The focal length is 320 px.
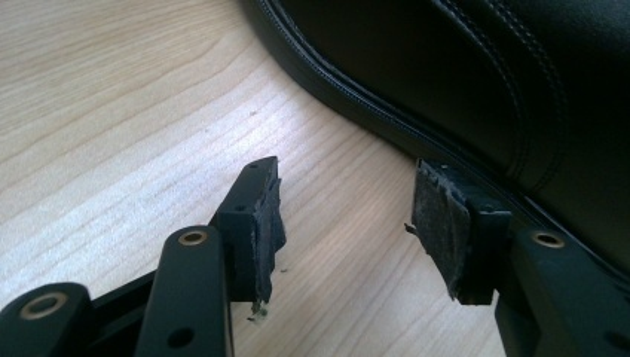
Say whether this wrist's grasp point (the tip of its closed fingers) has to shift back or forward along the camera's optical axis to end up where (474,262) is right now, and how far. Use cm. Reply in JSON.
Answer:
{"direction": "back", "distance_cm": 3.9}

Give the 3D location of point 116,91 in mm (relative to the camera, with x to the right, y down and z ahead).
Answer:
(-71, -31, 115)

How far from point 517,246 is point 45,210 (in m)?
0.129

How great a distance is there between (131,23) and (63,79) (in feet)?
0.111

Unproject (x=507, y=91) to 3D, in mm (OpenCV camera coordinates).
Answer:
(57, -25, 93)

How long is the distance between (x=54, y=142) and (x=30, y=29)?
0.045 meters

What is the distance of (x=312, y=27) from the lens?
0.122 meters

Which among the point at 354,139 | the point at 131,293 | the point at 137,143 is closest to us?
the point at 131,293

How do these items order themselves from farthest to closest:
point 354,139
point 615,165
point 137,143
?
point 354,139
point 137,143
point 615,165

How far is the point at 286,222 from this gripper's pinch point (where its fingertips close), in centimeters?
2.4

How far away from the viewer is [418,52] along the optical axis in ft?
0.339

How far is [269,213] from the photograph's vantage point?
0.285 feet

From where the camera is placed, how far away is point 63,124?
107 millimetres

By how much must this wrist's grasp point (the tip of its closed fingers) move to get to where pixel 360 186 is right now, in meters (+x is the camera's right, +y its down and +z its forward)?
(0.008, -0.003, 0.019)

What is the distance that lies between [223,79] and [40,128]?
0.207ft

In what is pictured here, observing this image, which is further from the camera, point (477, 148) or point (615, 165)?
point (477, 148)

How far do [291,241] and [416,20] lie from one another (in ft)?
0.274

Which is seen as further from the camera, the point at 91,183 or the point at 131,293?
the point at 91,183

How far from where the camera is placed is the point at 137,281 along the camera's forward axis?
68 mm

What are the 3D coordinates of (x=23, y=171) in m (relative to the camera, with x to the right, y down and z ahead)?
(-0.091, -0.002, 0.100)

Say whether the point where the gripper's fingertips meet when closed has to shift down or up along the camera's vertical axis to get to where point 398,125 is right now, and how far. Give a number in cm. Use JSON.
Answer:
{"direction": "up", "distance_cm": 2.7}

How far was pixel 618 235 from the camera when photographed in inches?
3.96

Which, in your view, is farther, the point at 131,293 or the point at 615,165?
the point at 615,165

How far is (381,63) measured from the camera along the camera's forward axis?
114 mm

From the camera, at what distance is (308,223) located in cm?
12.1

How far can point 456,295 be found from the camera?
0.259ft

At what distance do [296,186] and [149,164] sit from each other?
0.172 ft
